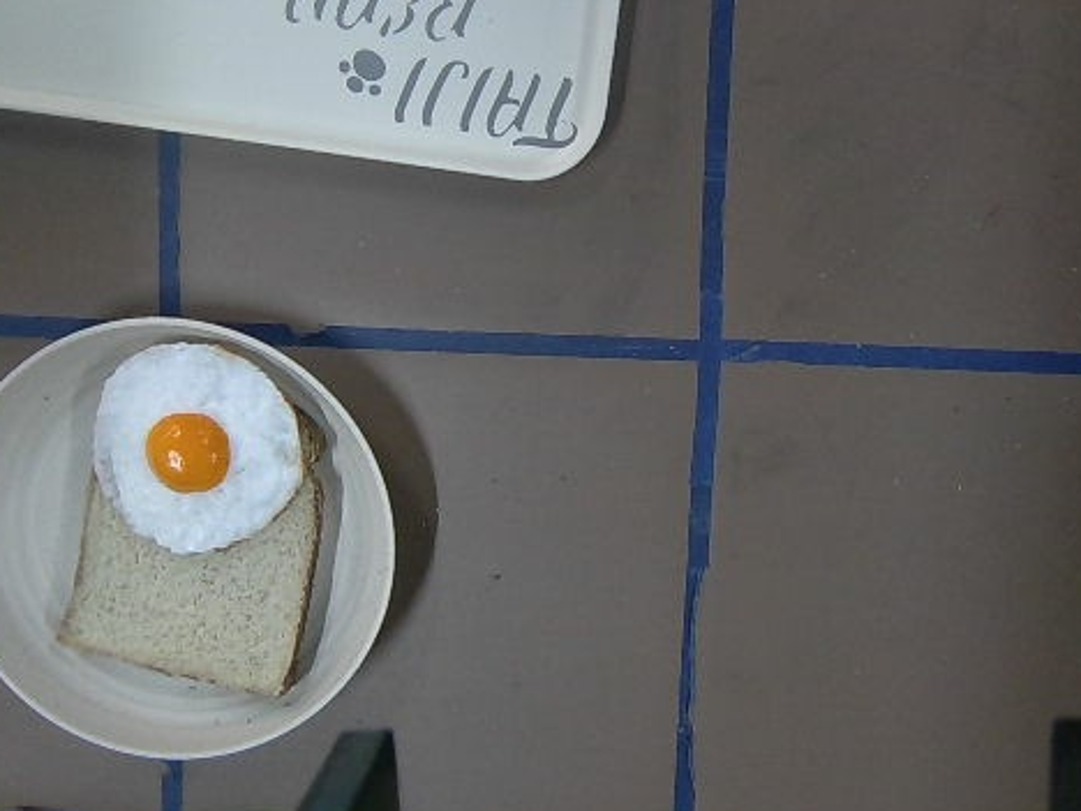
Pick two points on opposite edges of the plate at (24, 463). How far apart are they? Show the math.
Real span: about 19.9 cm
Edges: (169, 320), (169, 756)
Apparent span = 756 - 320 = 436 px
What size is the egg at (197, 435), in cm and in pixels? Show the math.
Real span: about 9.0 cm
Edges: (197, 345), (197, 551)
Apparent span = 551 - 345 = 206 px
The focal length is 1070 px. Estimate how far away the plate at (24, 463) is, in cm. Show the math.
Depth = focal length * real span / apparent span = 1070 * 19.9 / 436 = 48.8 cm
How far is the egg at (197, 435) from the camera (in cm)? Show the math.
Depth = focal length * real span / apparent span = 1070 * 9.0 / 206 = 46.7 cm
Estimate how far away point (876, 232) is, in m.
0.481
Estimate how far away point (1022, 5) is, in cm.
46.9
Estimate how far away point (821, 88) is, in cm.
47.4
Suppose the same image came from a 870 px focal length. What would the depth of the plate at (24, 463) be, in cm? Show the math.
Depth = focal length * real span / apparent span = 870 * 19.9 / 436 = 39.7 cm
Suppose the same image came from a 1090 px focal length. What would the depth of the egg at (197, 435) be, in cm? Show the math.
Depth = focal length * real span / apparent span = 1090 * 9.0 / 206 = 47.6 cm
